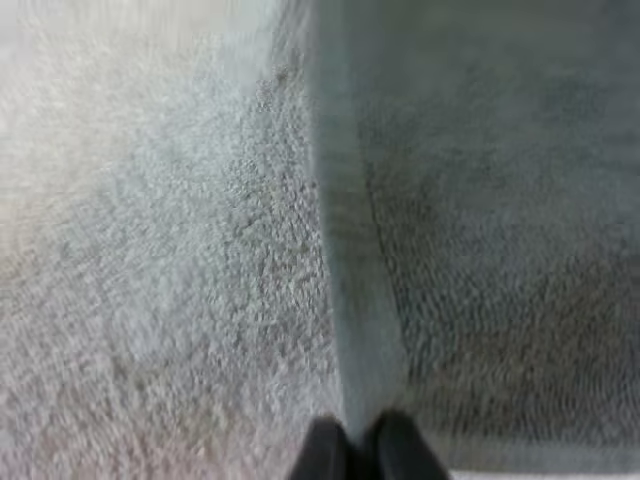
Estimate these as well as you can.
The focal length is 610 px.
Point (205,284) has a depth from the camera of 19.0 centimeters.
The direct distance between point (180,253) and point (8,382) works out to 6.1 centimeters.
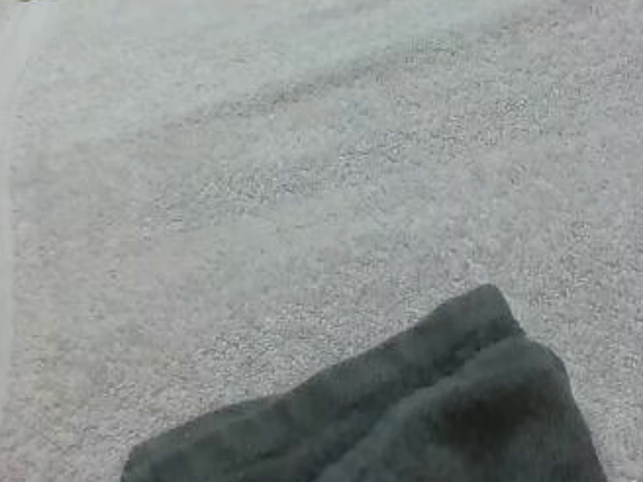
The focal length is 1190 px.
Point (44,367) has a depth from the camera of 39.8 centimeters.
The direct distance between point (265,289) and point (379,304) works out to 4.0 centimeters.
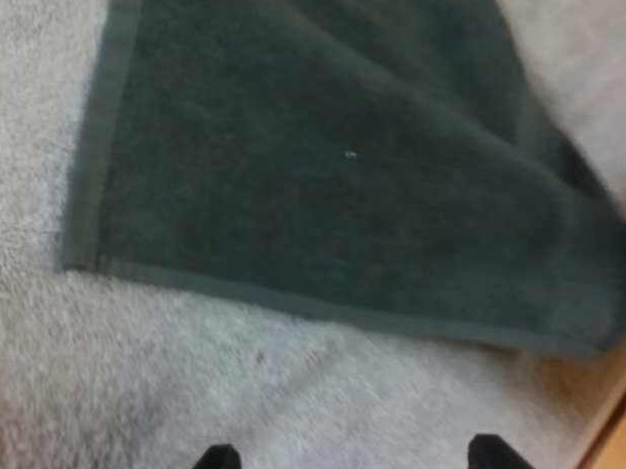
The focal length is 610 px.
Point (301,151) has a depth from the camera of 25.8 centimeters.
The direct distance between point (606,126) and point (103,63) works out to 27.7 centimeters.
